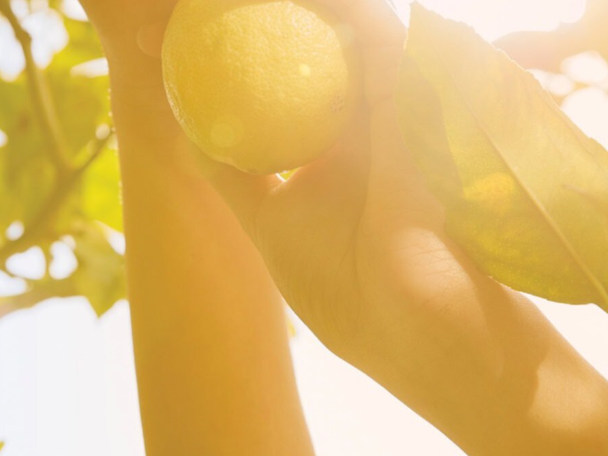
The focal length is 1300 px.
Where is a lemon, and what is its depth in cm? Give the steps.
Pixel: (257, 74)
Opposite edges: (174, 11), (337, 138)
Size in the image = sqrt((337 - 174)^2 + (138 - 11)^2) = 207 px
Real size ≈ 7.2 cm
Distance = focal length * real size / size in the image = 1300 * 7.2 / 207 = 45.2 cm
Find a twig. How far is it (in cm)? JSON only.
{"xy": [17, 28], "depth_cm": 61.7}
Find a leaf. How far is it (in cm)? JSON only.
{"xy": [509, 166], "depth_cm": 33.3}
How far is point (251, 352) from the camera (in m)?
0.591
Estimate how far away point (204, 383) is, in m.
0.573
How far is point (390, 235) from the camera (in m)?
0.434
